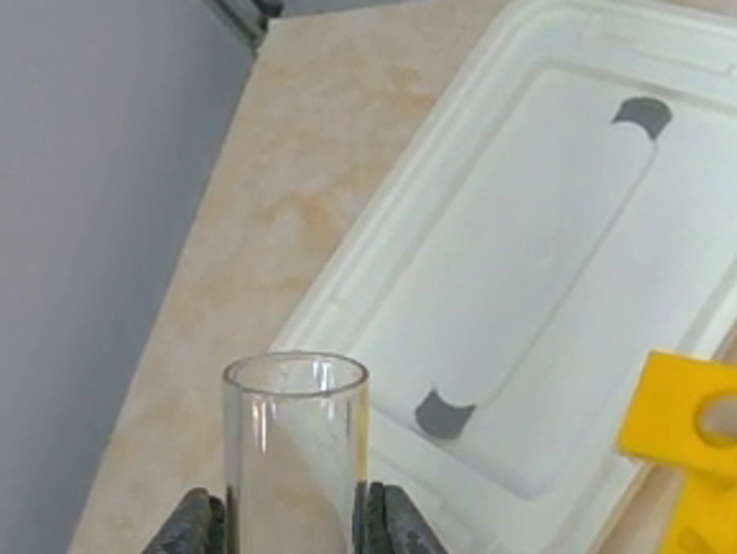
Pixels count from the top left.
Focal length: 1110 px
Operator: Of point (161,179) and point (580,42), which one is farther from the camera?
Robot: point (161,179)
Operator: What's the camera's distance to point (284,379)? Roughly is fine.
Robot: roughly 149 mm
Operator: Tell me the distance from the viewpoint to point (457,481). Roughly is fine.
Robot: roughly 512 mm
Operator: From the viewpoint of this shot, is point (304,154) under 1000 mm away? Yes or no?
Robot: yes
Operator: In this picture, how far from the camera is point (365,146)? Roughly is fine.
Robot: roughly 664 mm
